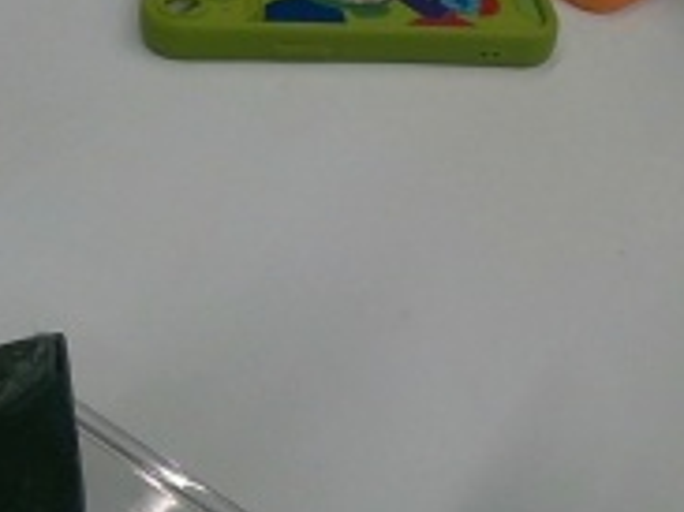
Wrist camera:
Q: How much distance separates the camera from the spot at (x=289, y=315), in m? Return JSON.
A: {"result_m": 0.220}
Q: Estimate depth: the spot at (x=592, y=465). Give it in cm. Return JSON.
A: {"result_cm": 19.5}
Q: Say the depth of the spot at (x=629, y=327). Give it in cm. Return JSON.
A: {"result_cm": 22.5}
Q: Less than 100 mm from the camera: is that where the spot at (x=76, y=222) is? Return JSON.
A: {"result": false}
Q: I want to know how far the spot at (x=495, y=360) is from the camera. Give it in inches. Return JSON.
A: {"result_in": 8.4}
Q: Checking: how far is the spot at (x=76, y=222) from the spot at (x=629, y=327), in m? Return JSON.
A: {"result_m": 0.160}
